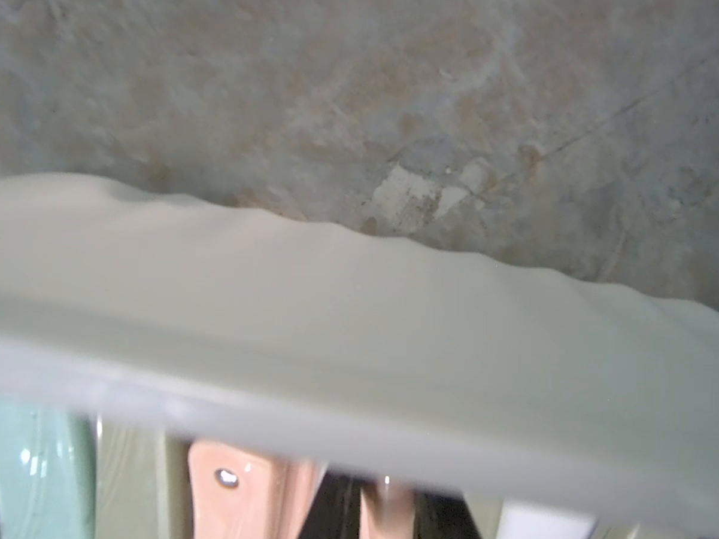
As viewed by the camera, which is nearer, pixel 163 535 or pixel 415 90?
pixel 415 90

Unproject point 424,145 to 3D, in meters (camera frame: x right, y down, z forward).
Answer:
(0.014, -0.025, 0.085)

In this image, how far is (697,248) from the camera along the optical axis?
0.292ft

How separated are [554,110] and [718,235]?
1.87 inches

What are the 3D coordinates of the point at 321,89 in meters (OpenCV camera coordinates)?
(-0.008, -0.035, 0.082)

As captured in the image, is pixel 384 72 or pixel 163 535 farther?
pixel 163 535

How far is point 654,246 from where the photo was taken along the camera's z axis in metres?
0.090

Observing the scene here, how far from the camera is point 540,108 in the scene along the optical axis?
0.080 metres

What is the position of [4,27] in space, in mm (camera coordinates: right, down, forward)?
(-72, -46, 81)

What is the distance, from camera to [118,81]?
8.4 cm

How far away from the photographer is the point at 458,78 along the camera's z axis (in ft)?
0.258

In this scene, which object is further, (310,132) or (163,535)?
(163,535)

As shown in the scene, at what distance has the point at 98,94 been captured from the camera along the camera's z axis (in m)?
0.085

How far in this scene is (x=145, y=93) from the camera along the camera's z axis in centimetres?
8.5

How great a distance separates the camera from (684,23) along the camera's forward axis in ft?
0.234

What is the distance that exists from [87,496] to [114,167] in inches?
2.85

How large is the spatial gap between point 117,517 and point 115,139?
84 mm

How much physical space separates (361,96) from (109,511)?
0.108 m

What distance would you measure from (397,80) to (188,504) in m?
0.106

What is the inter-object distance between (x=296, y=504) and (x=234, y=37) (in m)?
0.084

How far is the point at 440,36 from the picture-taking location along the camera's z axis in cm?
7.6
